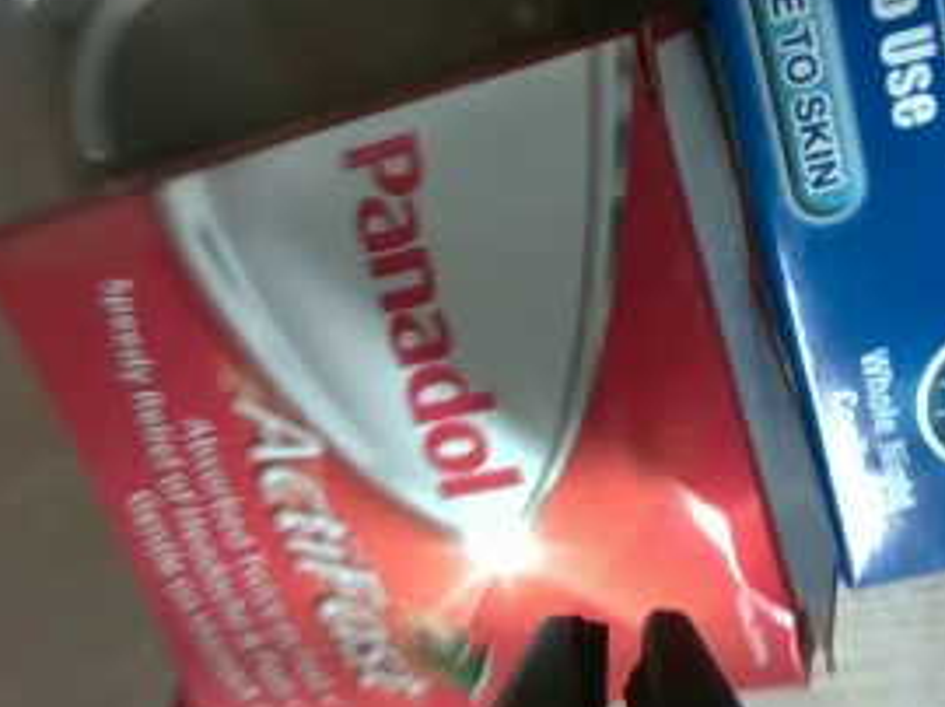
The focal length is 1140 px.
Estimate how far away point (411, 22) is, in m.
0.152
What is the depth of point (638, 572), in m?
0.119
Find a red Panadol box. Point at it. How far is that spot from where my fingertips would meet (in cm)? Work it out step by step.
Where the fingertips would meet: pixel (577, 668), depth ≈ 9.5 cm
Red Panadol box: pixel (397, 341), depth ≈ 11.5 cm
Ahead = object depth - fingertip depth = 11.5 - 9.5 = 2.0 cm
Right of the fingertips ≈ -1.8 cm
Down from the fingertips ≈ -2.6 cm
Total distance = √(ahead² + right² + down²) = √(2.0² + (-1.8)² + (-2.6)²) = 3.7 cm
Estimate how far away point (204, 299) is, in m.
0.118
